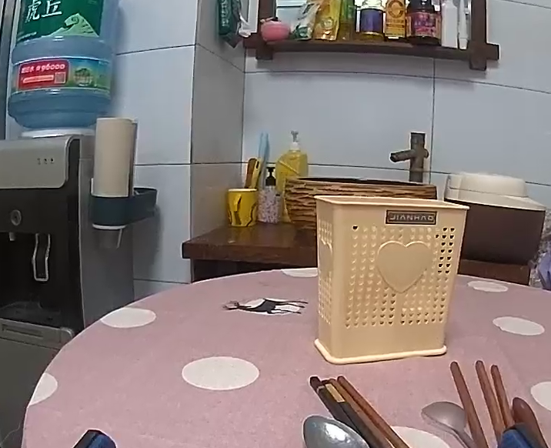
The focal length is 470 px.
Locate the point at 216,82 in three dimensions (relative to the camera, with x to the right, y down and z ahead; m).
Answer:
(-0.162, -0.388, 1.247)

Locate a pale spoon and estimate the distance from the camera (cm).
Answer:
(447, 417), 31.9 cm

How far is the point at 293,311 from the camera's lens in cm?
59.1

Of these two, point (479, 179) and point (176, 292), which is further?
point (479, 179)

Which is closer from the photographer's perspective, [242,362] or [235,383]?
[235,383]

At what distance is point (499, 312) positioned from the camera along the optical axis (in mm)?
592

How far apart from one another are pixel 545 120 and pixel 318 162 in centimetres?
73.7

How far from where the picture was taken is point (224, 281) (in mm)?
730

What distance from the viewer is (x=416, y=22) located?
123.3cm

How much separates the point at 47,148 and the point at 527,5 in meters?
1.419

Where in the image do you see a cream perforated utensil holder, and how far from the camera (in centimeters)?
(389, 277), 42.8 centimeters

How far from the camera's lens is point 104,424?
1.029 ft

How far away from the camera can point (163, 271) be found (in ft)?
3.882

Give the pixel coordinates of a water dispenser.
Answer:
(52, 234)

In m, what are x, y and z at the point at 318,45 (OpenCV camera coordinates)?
(0.123, -0.541, 1.353)

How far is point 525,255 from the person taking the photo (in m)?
0.925

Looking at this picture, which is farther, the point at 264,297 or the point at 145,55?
the point at 145,55

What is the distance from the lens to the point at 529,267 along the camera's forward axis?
3.036ft

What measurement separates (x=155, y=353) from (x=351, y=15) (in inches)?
47.40

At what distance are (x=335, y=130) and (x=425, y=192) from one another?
1.526ft
